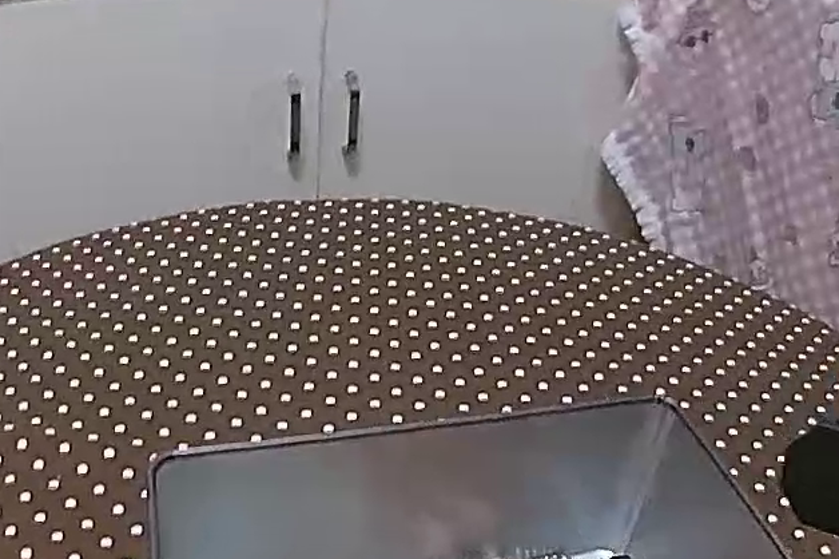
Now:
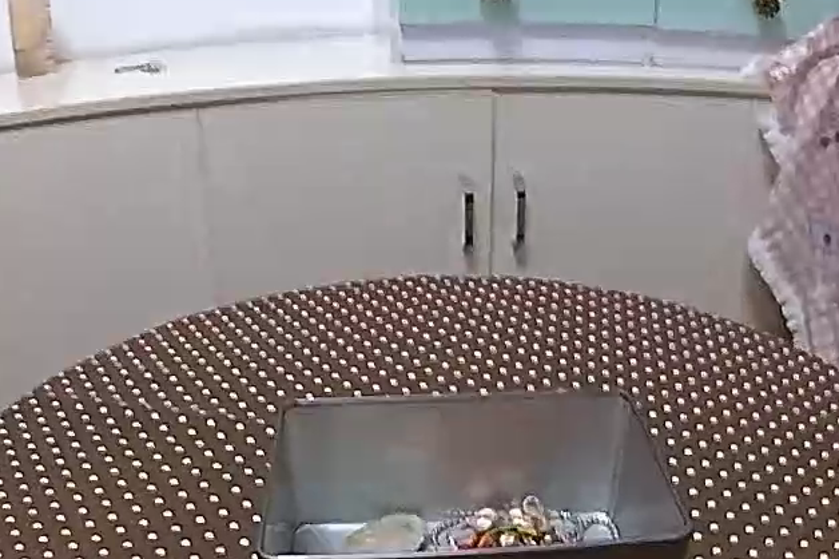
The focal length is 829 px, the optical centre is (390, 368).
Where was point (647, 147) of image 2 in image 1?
[496, 42]
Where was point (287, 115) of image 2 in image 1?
[88, 9]
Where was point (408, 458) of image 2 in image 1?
[348, 512]
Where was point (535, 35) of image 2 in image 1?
out of view
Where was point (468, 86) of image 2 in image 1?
out of view
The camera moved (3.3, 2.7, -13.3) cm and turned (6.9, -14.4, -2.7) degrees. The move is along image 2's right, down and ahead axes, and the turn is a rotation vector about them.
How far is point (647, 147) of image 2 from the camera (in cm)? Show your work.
In image 1: (496, 42)
Lens distortion: too large to triangulate
Depth ≈ 104.1 cm
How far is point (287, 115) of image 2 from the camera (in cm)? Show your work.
In image 1: (88, 9)
Lens distortion: too large to triangulate
Depth ≈ 98.7 cm
